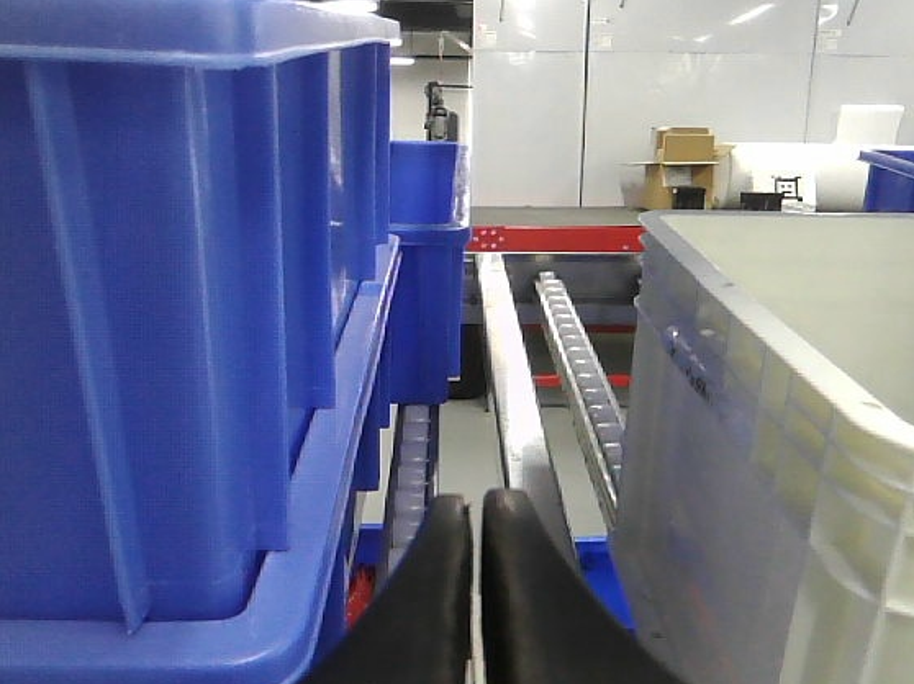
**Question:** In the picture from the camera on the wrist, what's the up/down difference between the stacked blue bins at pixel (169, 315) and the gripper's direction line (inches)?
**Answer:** 0.3 in up

